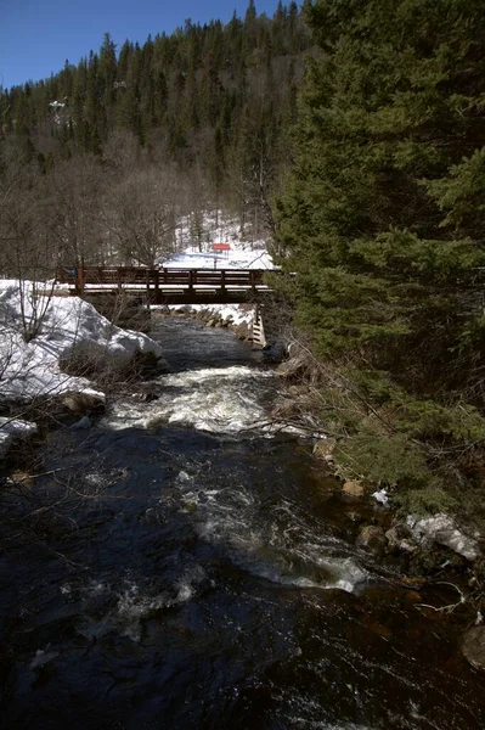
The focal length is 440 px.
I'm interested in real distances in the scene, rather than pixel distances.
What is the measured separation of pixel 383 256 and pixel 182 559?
5.34 metres

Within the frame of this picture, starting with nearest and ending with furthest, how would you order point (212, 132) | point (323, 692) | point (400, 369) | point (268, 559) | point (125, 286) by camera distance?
point (323, 692) < point (268, 559) < point (400, 369) < point (125, 286) < point (212, 132)

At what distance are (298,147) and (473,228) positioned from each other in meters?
9.74

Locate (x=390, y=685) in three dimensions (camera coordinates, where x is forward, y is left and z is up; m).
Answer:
(4.65, -1.58, -3.42)

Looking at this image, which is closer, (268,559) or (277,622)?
(277,622)

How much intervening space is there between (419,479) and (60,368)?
10684 millimetres

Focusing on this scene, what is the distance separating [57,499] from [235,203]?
184 feet

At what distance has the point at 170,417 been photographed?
12.4 m

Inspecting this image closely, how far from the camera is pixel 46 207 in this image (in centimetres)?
3756

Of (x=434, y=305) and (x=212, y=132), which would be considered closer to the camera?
(x=434, y=305)

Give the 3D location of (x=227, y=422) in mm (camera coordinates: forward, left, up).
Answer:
(12086, 405, -1604)

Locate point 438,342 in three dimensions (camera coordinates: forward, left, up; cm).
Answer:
(716, -322, 37)

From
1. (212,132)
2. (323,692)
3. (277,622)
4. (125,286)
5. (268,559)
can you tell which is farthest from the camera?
(212,132)

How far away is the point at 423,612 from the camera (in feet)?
18.6

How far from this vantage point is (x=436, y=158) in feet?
19.1

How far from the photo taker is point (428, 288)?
641 cm

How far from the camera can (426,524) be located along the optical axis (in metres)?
6.96

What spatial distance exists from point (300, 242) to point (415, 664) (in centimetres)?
1013

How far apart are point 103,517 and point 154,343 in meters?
10.4

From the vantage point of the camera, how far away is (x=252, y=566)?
21.4 ft

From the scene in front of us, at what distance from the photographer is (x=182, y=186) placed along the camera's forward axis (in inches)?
2309

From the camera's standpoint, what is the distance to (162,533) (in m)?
7.27

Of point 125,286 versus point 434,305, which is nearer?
point 434,305
